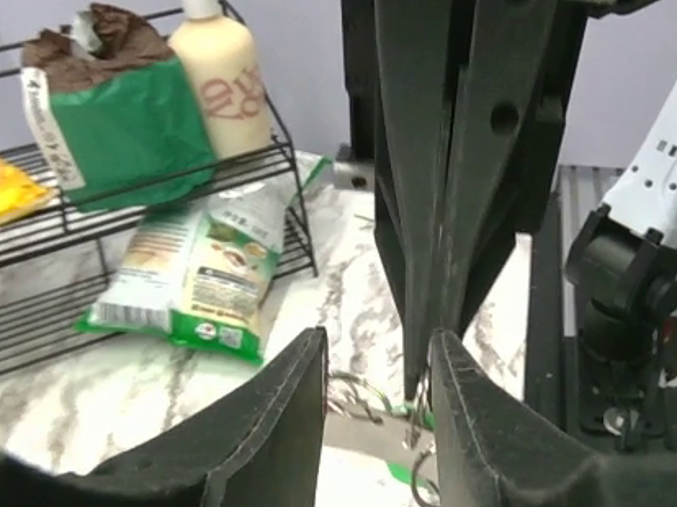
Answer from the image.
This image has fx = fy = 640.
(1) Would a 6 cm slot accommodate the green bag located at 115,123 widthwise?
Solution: nope
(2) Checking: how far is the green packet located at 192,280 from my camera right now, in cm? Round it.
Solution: 59 cm
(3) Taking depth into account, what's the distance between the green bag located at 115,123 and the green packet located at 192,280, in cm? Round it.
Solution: 15 cm
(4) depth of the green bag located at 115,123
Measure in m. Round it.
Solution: 0.52 m
